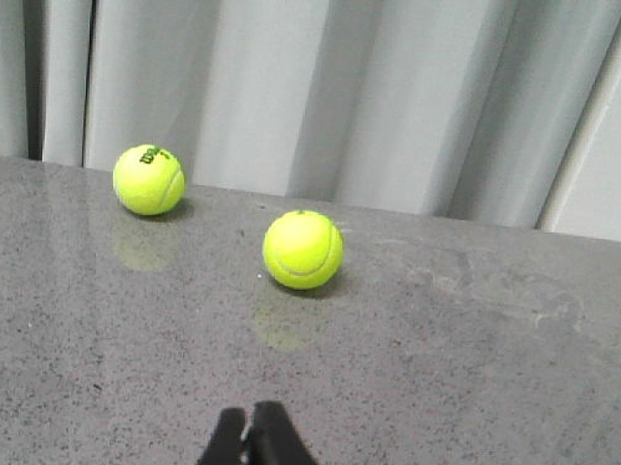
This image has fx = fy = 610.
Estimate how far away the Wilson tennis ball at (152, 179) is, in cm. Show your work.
True size ≈ 6.7 cm
Edges: (113, 179), (184, 179)
Size in the image = 184 - 113 = 71 px
Distance = focal length · true size / size in the image = 610 · 6.7 / 71 = 57.6 cm
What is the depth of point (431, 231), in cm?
67.4
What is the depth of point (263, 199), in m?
0.685
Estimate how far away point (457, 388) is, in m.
0.435
